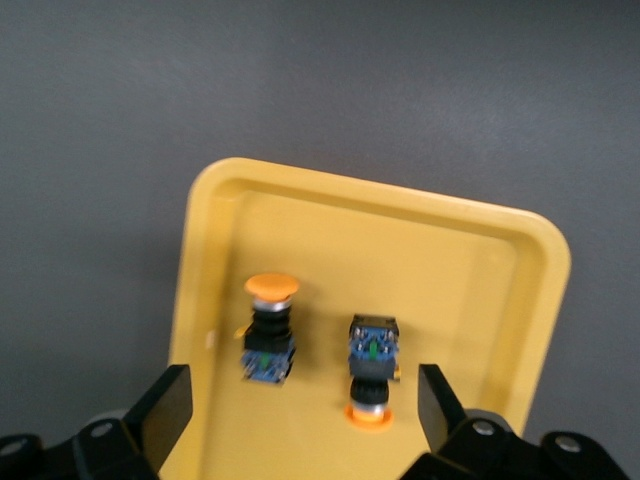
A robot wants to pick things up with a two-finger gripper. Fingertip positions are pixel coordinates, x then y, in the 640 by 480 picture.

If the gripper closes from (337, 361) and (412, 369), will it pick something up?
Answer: Yes

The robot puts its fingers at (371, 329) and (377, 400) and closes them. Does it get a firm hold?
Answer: No

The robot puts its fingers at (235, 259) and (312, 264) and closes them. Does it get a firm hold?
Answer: No

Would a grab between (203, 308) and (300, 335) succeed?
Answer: No

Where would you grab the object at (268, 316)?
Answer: [[242, 320], [308, 329]]

